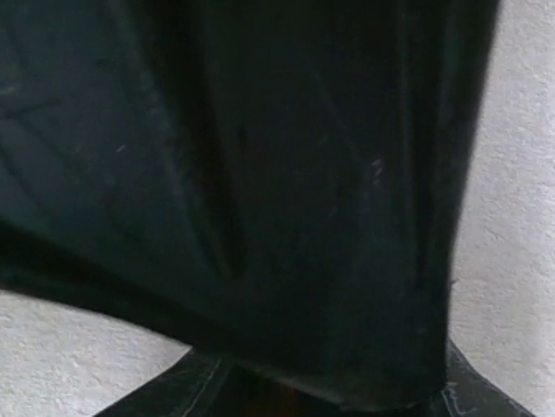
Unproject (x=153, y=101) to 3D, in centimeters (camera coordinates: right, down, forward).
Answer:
(-1.1, -0.9, 6.4)

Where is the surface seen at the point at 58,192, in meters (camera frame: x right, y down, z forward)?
(-0.020, -0.002, 0.069)

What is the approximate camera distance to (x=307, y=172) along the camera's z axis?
2.76 inches

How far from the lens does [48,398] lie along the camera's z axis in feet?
0.53

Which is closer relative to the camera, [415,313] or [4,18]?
[4,18]

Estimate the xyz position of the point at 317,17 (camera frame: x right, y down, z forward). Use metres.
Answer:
(0.004, -0.016, 0.061)

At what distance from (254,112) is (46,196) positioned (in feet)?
0.07

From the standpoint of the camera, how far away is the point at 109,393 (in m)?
0.16

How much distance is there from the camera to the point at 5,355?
164 mm

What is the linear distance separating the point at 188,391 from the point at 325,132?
0.159ft

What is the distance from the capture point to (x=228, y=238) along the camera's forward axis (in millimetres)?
73

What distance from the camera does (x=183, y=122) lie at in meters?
0.07

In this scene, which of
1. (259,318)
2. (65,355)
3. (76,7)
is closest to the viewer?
(76,7)

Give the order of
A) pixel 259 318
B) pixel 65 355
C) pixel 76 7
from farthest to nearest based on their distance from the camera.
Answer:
pixel 65 355
pixel 259 318
pixel 76 7

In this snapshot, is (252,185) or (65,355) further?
(65,355)

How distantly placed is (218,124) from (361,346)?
1.33 inches

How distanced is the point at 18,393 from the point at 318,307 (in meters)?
0.11

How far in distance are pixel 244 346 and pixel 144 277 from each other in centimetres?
1.5

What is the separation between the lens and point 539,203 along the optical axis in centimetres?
15.2

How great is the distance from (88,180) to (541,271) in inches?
4.46

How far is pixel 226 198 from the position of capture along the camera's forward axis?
0.232 ft

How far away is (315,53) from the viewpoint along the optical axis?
63 mm

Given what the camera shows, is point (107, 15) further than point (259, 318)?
No
